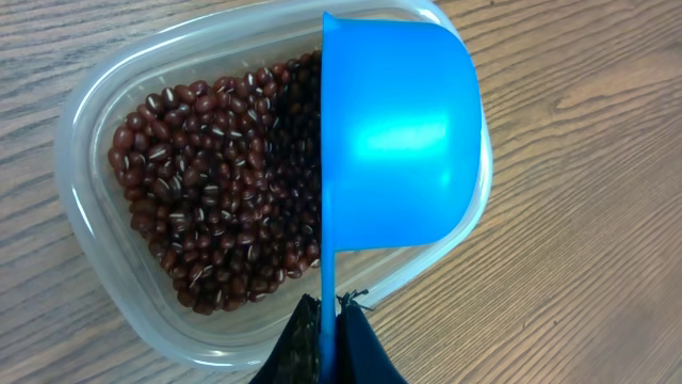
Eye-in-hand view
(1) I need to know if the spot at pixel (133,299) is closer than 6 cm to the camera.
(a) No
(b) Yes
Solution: (a)
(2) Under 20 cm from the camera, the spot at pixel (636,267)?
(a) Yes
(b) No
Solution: (b)
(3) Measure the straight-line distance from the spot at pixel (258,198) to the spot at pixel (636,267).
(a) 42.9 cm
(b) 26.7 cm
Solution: (a)
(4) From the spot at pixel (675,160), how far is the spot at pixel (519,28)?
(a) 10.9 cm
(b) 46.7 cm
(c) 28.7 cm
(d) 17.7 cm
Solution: (c)
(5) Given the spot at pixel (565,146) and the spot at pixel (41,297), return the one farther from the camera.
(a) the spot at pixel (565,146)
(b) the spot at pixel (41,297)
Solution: (a)
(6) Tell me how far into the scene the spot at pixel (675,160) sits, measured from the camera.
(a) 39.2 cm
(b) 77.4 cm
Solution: (a)
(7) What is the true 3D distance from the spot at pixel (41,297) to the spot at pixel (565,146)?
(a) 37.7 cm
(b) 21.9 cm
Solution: (a)
